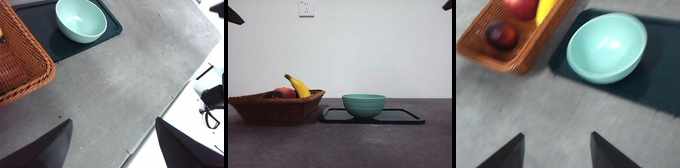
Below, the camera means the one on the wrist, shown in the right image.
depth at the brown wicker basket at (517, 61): 408 mm.
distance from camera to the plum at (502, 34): 469 mm.
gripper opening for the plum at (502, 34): 68 mm.
